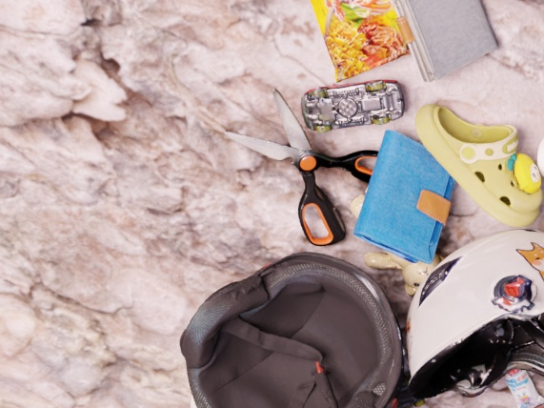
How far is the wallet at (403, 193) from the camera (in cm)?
101.2
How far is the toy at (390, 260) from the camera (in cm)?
105.6
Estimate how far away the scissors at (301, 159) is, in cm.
101.3
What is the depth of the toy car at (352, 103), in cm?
100.8
